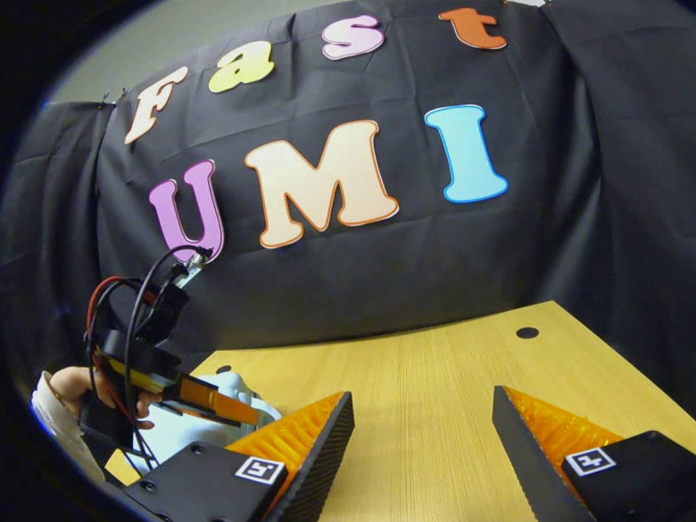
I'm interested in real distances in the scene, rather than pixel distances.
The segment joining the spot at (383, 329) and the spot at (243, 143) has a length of 75.9 cm.
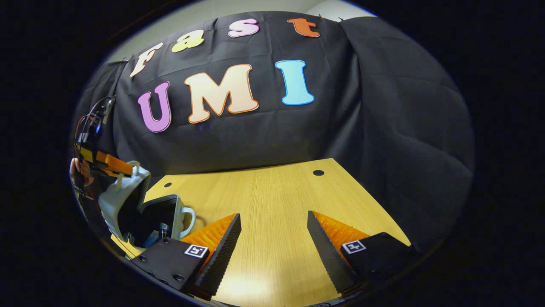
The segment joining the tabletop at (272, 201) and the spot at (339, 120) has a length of 61.5 cm.
